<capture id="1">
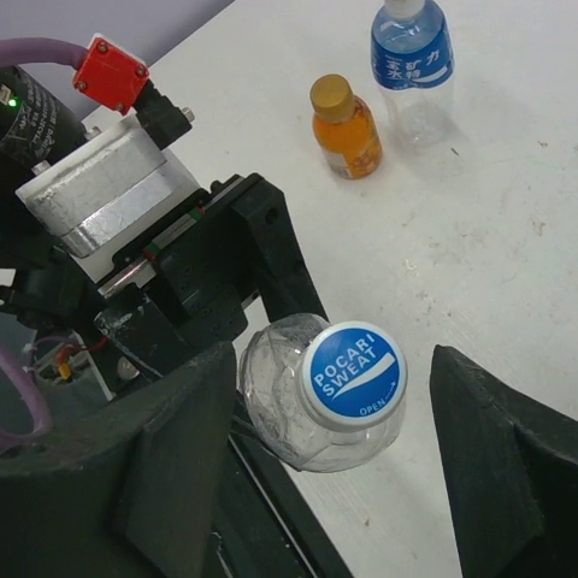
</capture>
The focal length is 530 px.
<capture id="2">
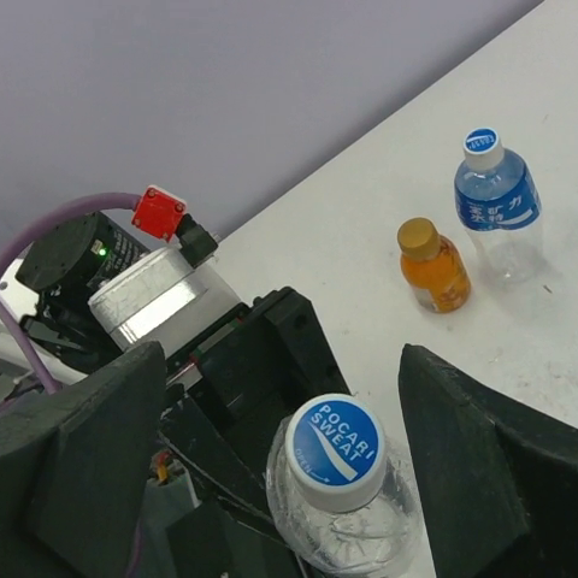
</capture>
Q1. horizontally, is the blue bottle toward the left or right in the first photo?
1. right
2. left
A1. 1.

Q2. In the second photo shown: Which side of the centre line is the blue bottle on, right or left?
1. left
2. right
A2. 2.

